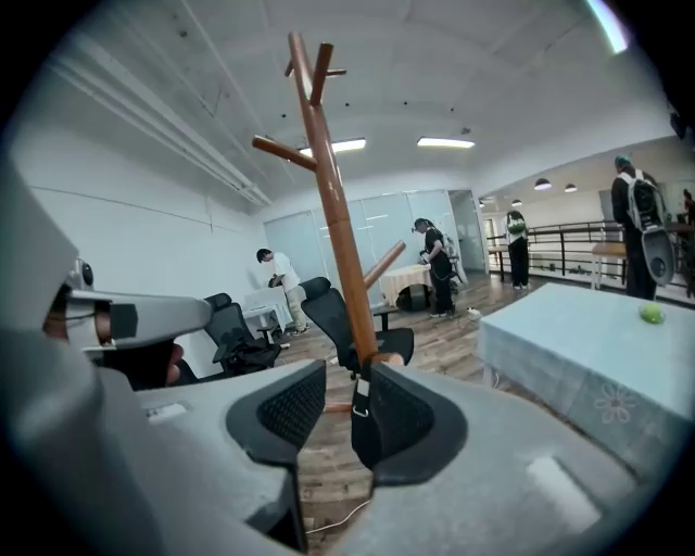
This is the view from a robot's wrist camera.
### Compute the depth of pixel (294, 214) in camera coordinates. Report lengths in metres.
3.30 m

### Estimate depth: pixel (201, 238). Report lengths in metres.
1.67 m

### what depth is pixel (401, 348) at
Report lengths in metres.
1.13 m

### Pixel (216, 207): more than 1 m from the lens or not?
yes

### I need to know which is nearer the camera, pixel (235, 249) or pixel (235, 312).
pixel (235, 312)

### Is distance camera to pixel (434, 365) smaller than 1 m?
no

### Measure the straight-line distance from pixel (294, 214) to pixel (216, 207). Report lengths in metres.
1.58 m

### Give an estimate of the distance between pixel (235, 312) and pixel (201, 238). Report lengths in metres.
1.09 m

